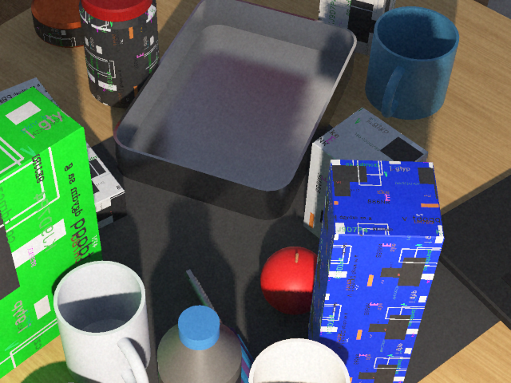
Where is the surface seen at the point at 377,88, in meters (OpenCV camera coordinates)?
(0.129, -0.109, 1.032)

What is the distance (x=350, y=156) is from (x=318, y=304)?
148mm

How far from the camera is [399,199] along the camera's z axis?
67.1cm

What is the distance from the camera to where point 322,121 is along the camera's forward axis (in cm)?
98.5

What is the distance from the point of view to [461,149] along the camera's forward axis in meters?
1.01

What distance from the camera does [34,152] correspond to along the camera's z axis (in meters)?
0.69

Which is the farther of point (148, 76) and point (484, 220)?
point (148, 76)

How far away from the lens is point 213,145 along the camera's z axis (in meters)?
1.00

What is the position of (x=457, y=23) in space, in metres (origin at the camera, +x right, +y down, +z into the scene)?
(0.238, -0.198, 1.150)

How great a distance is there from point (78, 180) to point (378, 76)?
399mm

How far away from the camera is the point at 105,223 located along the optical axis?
3.042 feet

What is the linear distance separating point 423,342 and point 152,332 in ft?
0.78

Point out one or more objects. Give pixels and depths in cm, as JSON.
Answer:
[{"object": "box", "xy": [375, 264], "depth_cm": 67.4}, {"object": "can", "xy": [57, 22], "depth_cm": 107.3}]

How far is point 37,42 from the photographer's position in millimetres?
1104

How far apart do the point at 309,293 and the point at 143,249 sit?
174 mm

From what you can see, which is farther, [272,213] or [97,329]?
[272,213]

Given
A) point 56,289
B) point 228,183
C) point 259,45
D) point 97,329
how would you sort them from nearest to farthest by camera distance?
1. point 56,289
2. point 97,329
3. point 228,183
4. point 259,45

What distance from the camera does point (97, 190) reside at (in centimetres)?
91.1
